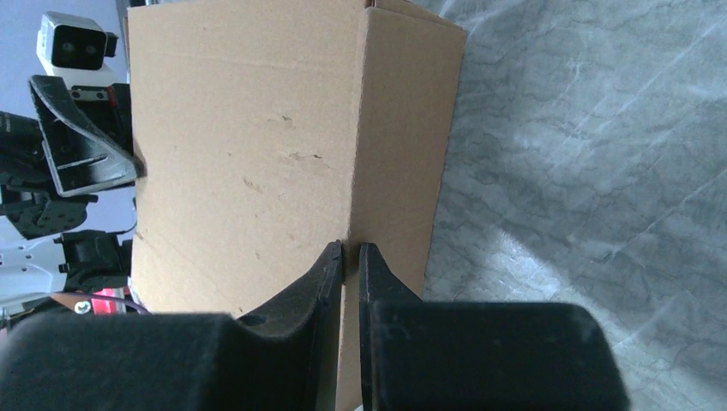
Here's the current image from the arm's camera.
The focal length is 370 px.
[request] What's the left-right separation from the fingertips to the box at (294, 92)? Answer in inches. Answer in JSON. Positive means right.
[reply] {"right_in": -1.0}
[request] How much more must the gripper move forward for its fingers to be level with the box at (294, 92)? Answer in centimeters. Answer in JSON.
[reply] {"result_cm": 5.0}
